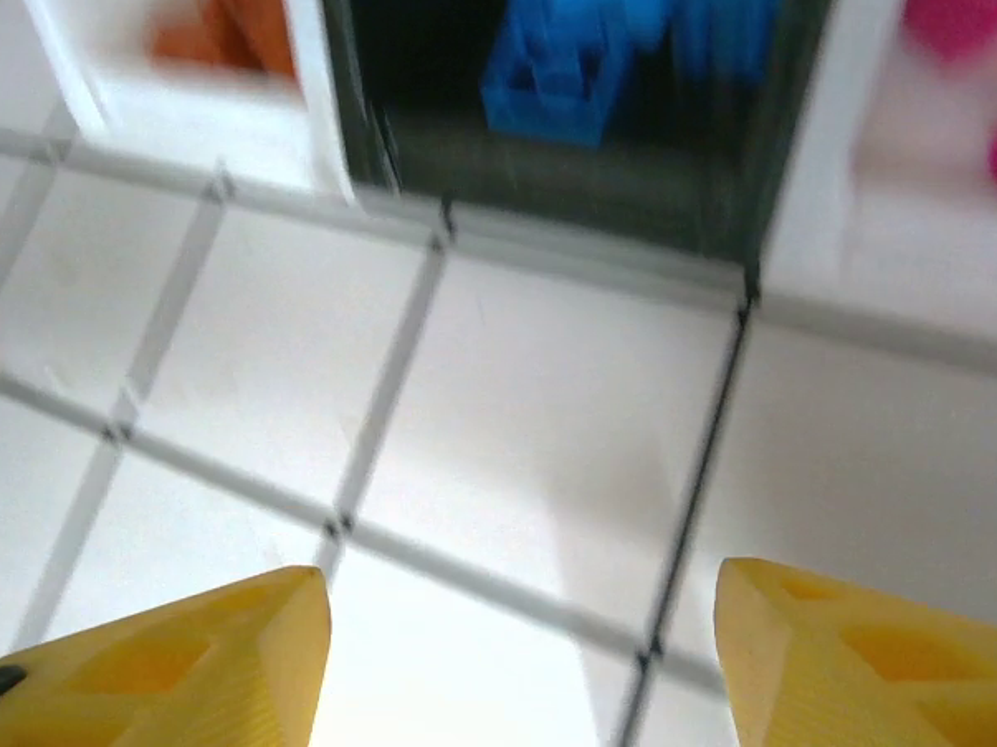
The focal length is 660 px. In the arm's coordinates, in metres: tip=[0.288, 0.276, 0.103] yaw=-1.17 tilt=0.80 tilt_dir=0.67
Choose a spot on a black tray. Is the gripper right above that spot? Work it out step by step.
Black tray: pixel (686, 169)
Spot straight below the gripper: (610, 579)
Error right in the picture ≈ 0.030 m
Error up in the picture ≈ 0.092 m
Picture right, in the arm's axes = (cos(yaw), sin(yaw)) = (cos(-1.17), sin(-1.17)) = (0.390, -0.921)
Picture up, in the arm's axes = (-sin(yaw), cos(yaw)) = (0.921, 0.390)
Move = error right * picture right + error up * picture up = 0.030 * (0.390, -0.921) + 0.092 * (0.921, 0.390) = (0.096, 0.008) m
Goal = tip + move = (0.288, 0.276) + (0.096, 0.008) = (0.384, 0.284) m
Distance to move = sqrt(0.096^2 + 0.008^2) = 0.096 m
Lined up (within 0.02 m)? 0.096 >= 0.02, so no
